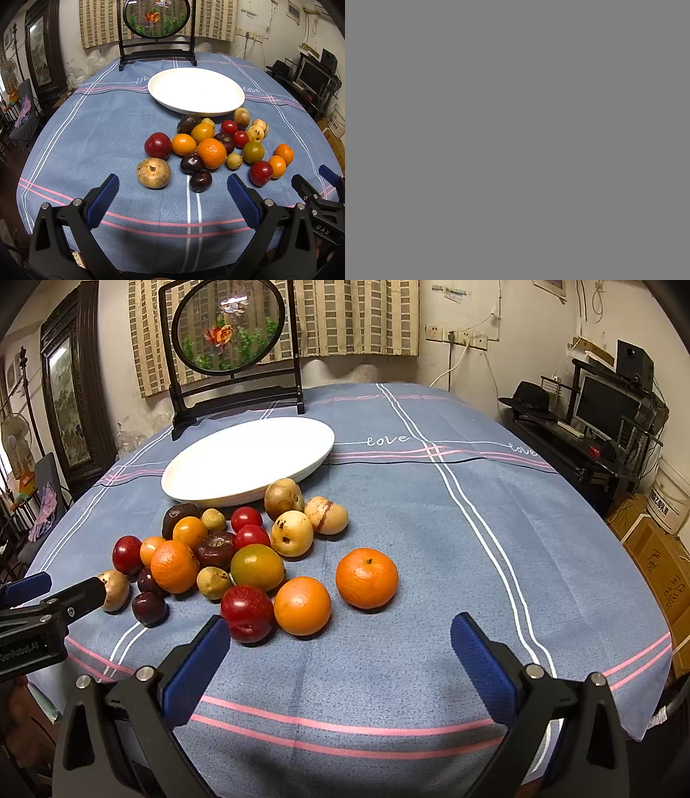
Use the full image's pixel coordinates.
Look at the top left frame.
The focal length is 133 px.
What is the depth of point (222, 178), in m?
0.185
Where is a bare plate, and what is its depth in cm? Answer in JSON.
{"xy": [196, 92], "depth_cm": 34.8}
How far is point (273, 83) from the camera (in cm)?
46.3
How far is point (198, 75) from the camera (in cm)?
40.0
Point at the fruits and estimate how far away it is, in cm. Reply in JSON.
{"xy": [211, 152], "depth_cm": 17.2}
